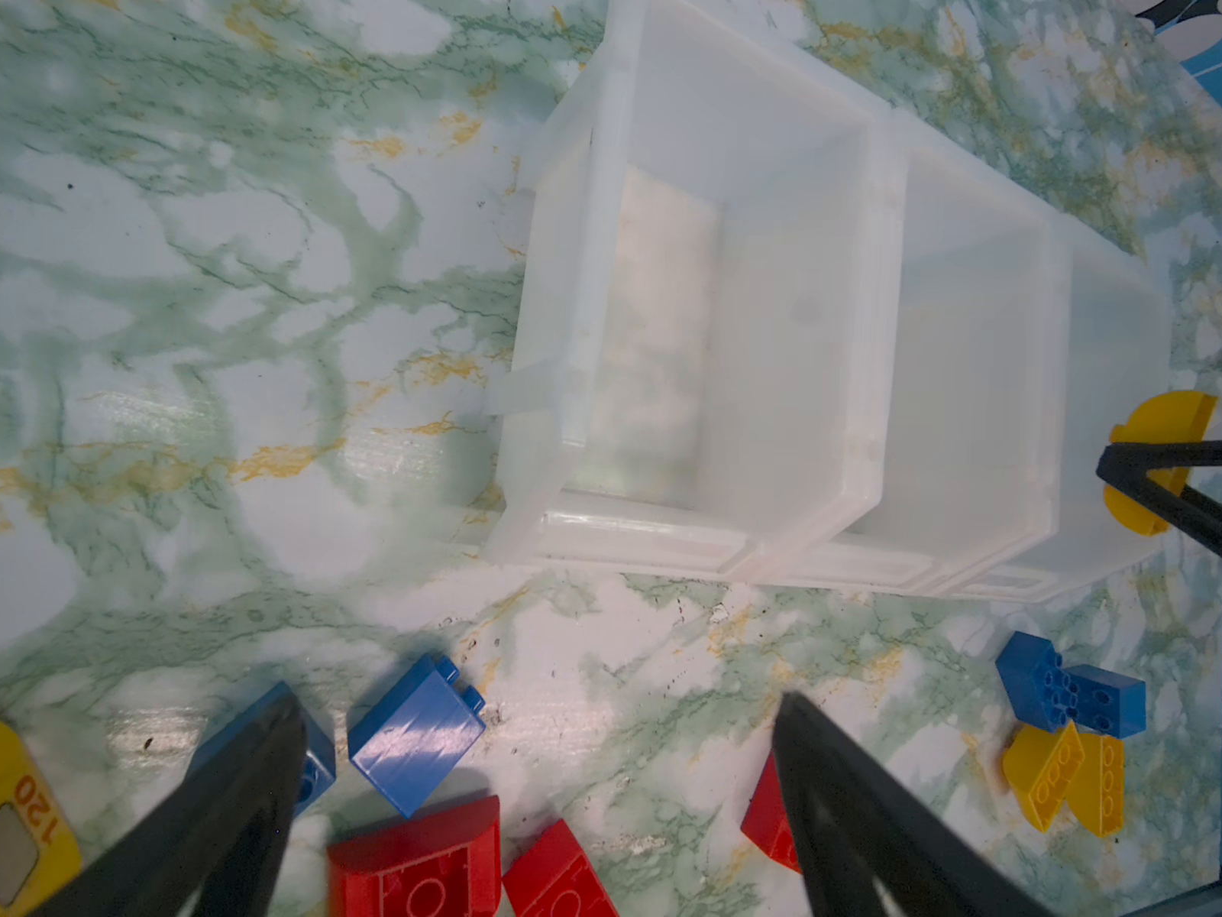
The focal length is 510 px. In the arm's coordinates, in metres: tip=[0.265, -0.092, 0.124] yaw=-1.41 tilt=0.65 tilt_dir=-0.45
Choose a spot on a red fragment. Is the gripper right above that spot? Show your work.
Red fragment: at (425, 867)
Going straight down, the gripper lands at: (410, 581)
Error right in the picture ~ 0.003 m
Error up in the picture ~ -0.090 m
Picture right, in the arm's axes = (cos(yaw), sin(yaw)) = (cos(-1.41), sin(-1.41)) = (0.160, -0.987)
Picture up, in the arm's axes = (-sin(yaw), cos(yaw)) = (0.987, 0.160)
Move = error right * picture right + error up * picture up = 0.003 * (0.160, -0.987) + (-0.090) * (0.987, 0.160) = (-0.088, -0.017) m
New position = tip + move = (0.265, -0.092) + (-0.088, -0.017) = (0.177, -0.109) m
Distance to move = sqrt((-0.088)**2 + (-0.017)**2) = 0.090 m
Lined up (within 0.02 m)? 0.090 >= 0.02, so no
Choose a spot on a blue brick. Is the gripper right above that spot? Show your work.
Blue brick: at (415, 733)
Going straight down, the gripper lands at: (410, 581)
Error right in the picture ~ -0.001 m
Error up in the picture ~ -0.048 m
Picture right, in the arm's axes = (cos(yaw), sin(yaw)) = (cos(-1.41), sin(-1.41)) = (0.160, -0.987)
Picture up, in the arm's axes = (-sin(yaw), cos(yaw)) = (0.987, 0.160)
Move = error right * picture right + error up * picture up = -0.001 * (0.160, -0.987) + (-0.048) * (0.987, 0.160) = (-0.048, -0.007) m
New position = tip + move = (0.265, -0.092) + (-0.048, -0.007) = (0.217, -0.099) m
Distance to move = sqrt((-0.048)**2 + (-0.007)**2) = 0.049 m
Lined up (within 0.02 m)? 0.049 >= 0.02, so no
